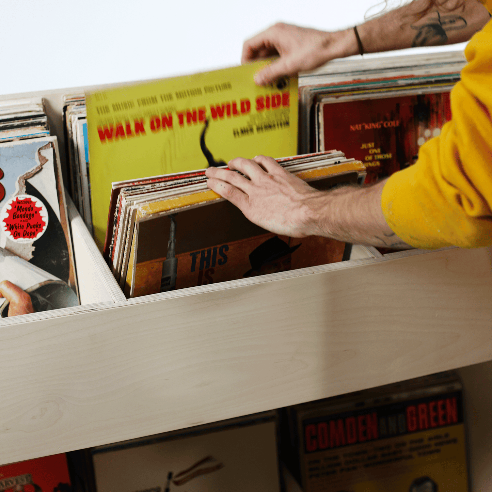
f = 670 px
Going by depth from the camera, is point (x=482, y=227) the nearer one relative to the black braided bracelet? Yes
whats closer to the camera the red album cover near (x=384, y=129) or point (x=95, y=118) Point (x=95, y=118)
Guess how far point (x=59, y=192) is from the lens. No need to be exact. About 94 centimetres
